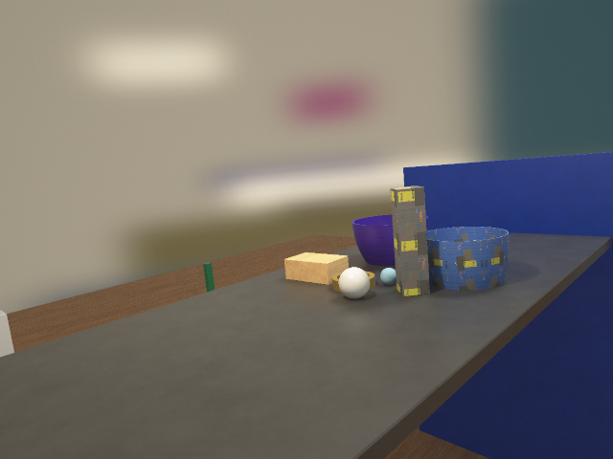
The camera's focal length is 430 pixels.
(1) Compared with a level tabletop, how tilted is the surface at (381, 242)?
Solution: 79 degrees
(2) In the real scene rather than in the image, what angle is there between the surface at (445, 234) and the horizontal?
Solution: 89 degrees
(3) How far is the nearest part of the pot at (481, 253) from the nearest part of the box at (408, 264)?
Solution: 0.5 inches
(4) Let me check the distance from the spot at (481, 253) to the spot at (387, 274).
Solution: 8.1 inches
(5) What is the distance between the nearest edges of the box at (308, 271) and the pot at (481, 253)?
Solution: 7.4 inches
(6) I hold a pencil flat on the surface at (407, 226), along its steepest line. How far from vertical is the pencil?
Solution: 0 degrees
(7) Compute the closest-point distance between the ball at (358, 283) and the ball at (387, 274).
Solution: 2.4 inches
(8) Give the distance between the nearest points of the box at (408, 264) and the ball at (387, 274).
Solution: 0.8 inches
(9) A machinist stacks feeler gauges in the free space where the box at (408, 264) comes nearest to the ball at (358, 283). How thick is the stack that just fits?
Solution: 2.5 inches
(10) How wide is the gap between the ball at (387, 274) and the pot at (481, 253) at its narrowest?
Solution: 2.4 inches
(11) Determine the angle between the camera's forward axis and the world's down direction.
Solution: 82 degrees
